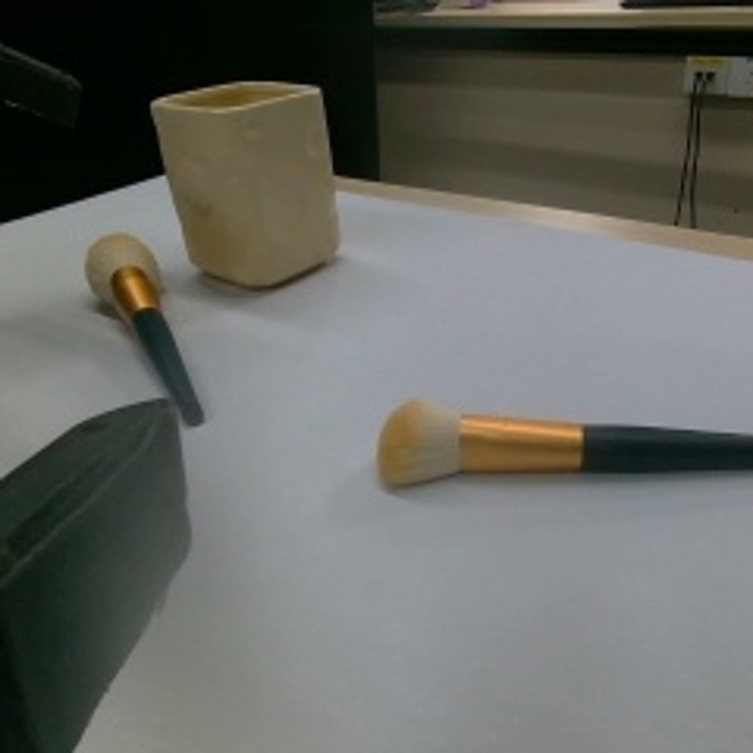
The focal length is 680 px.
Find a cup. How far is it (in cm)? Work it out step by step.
Position in the image: (246, 139)
Opposite edges: (175, 199), (332, 168)
Apparent span = sqrt((332 - 175)^2 + (199 - 168)^2) = 160 px
True span: about 9.6 cm
Distance = focal length * true span / apparent span = 680 * 9.6 / 160 = 40.8 cm
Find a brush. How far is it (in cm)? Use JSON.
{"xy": [437, 443], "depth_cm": 24.9}
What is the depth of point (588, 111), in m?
1.50
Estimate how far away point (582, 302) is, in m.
0.38
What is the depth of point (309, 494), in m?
0.26
